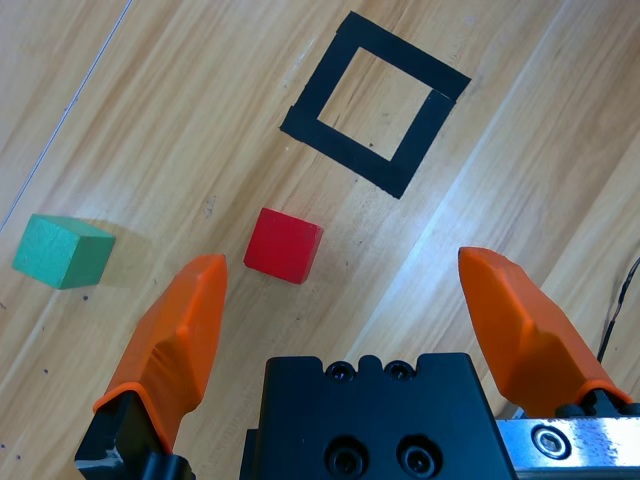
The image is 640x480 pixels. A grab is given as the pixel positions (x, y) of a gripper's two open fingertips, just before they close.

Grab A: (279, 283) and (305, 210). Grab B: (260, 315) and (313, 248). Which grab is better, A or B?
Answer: A

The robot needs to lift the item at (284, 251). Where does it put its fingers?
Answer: [[247, 231], [329, 260]]

